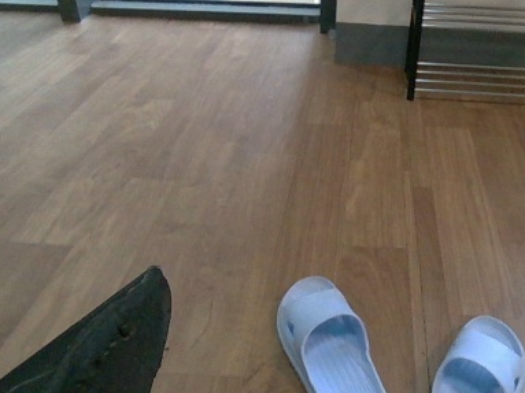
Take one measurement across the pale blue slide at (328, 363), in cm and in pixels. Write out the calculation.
Physical span ≈ 9.1 cm
Edges: (300, 378), (367, 343)
Span in the image = sqrt((367 - 300)^2 + (378 - 343)^2) = 76 px
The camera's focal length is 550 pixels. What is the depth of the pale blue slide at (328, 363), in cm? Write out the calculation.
Distance from the camera = focal length * physical span / span in the image = 550 * 9.1 / 76 = 65.9 cm
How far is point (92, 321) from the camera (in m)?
0.082
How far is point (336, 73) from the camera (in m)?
1.463
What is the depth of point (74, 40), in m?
1.660
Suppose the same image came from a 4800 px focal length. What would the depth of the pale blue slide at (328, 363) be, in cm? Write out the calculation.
Distance from the camera = focal length * physical span / span in the image = 4800 * 9.1 / 76 = 574.7 cm
